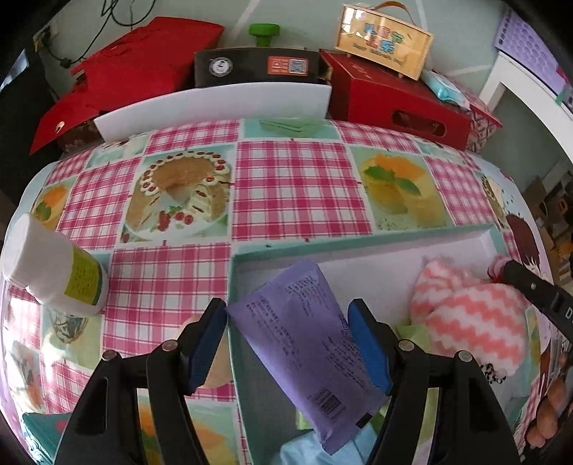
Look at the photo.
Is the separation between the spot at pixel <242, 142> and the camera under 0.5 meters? yes
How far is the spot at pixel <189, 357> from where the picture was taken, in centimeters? Its depth is about 6.9 centimeters.
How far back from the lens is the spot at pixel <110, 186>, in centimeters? Around 19.1 centimeters.
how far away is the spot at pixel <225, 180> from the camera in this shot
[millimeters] Its depth is about 199 millimeters.
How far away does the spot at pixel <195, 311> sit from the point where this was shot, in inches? The depth is 5.8 inches.
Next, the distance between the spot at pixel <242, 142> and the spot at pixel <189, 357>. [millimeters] That's roughly 220 millimeters.
